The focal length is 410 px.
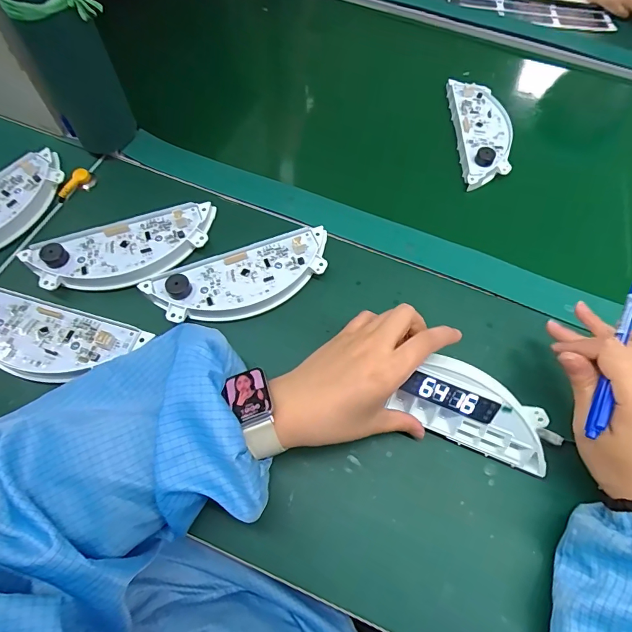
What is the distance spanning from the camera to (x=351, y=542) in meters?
0.311

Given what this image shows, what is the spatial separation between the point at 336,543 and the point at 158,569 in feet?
0.849

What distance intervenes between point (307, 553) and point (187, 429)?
139 mm

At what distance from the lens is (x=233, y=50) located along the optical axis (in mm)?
811

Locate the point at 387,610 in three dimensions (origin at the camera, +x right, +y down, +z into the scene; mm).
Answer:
(52, 211, 290)

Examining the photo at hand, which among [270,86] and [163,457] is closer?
[163,457]

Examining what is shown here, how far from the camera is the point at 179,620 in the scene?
0.426m

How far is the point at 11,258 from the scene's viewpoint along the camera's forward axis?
16.50 inches

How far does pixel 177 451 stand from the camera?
25.8 centimetres

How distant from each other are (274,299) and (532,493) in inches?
10.71

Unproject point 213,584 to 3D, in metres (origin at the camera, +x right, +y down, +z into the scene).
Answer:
(-0.112, 0.296, 0.451)

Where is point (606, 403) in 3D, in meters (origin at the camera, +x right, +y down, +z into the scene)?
(0.199, 0.060, 0.275)

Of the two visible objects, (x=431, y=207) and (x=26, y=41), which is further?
(x=431, y=207)

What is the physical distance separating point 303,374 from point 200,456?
8.9cm

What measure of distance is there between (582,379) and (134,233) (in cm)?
41.0

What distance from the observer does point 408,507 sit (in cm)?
31.8

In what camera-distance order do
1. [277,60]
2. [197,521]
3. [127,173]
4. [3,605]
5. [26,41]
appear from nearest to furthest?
[3,605] < [197,521] < [26,41] < [127,173] < [277,60]

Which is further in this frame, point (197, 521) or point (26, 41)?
point (26, 41)

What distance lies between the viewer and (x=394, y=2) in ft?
2.199

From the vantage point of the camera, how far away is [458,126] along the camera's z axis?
0.511m

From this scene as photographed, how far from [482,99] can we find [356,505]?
20.24 inches

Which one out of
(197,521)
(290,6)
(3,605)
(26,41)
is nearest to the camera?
(3,605)

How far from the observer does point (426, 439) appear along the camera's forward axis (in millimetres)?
336
